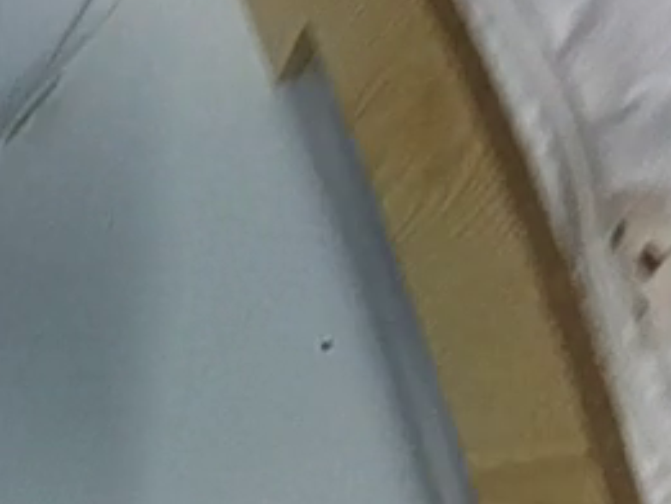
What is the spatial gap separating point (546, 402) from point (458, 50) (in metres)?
0.071

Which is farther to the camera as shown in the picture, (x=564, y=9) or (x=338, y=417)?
(x=338, y=417)

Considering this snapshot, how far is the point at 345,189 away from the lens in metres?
0.288

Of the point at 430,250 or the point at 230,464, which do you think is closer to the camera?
the point at 430,250

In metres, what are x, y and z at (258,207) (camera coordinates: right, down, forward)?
(-0.025, -0.014, 0.278)

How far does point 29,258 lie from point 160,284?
4.1 cm

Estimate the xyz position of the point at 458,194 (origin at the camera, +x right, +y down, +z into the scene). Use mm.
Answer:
(26, -12, 182)

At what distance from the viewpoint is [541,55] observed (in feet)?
0.565

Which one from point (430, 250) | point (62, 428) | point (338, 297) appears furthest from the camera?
point (338, 297)

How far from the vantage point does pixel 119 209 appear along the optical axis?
26.6 centimetres

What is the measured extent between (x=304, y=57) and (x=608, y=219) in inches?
5.51

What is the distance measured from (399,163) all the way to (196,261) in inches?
3.53

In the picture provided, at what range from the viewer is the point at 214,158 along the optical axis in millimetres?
278

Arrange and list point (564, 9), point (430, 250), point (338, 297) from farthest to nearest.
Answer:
point (338, 297)
point (430, 250)
point (564, 9)

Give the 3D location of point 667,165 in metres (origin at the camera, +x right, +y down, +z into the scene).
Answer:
(0.066, -0.017, 0.164)

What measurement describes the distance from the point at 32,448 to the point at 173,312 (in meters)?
0.060

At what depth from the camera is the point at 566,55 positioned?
17.2cm

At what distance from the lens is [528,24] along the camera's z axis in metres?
0.174

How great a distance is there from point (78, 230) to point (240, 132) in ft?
0.203

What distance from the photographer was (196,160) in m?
0.276

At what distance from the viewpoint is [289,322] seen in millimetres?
272

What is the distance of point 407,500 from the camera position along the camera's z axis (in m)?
0.269

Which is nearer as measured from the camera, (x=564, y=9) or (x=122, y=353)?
(x=564, y=9)
